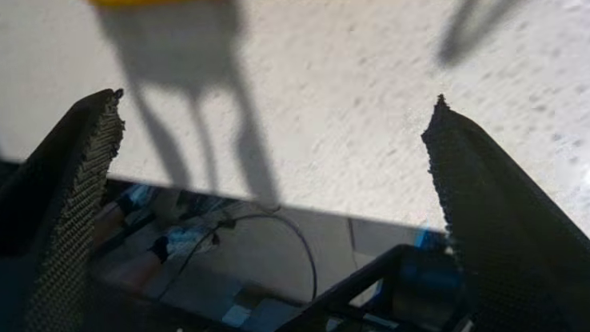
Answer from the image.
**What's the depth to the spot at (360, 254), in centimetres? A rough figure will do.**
~147 cm.

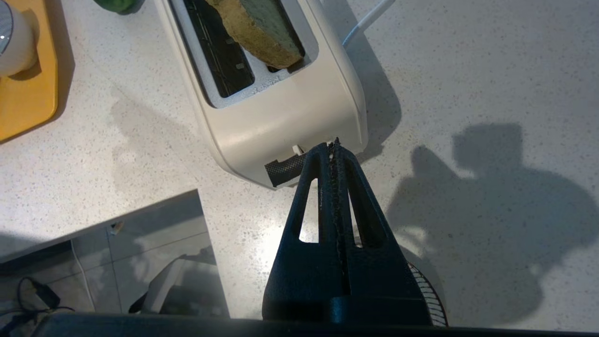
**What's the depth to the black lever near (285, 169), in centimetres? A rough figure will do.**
~23 cm.

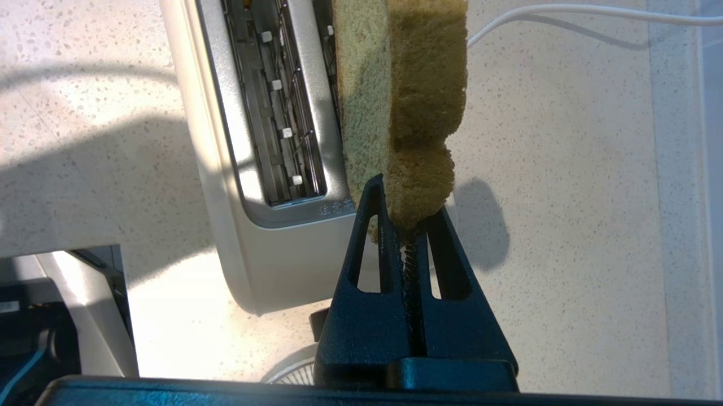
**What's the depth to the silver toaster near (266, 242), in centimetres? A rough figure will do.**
~17 cm.

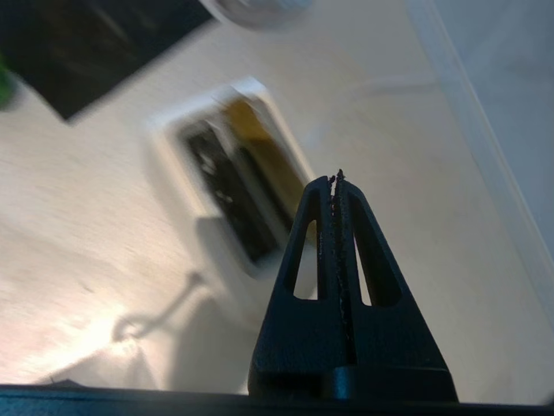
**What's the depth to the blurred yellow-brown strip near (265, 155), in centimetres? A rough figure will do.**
~34 cm.

